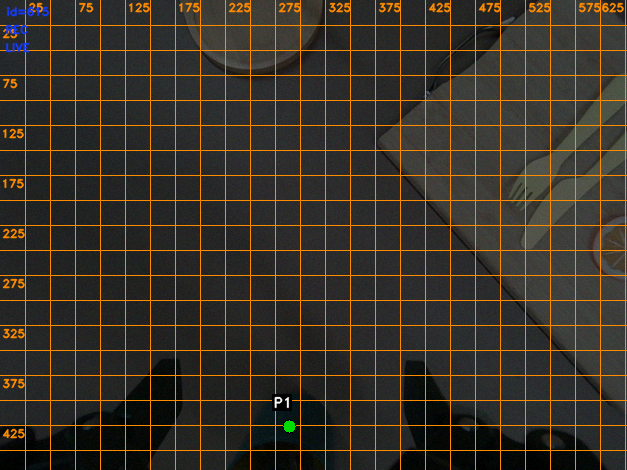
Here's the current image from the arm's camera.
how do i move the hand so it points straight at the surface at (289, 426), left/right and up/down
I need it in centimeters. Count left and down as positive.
(1.0, 9.0)
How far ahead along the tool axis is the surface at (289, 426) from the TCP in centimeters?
11.5
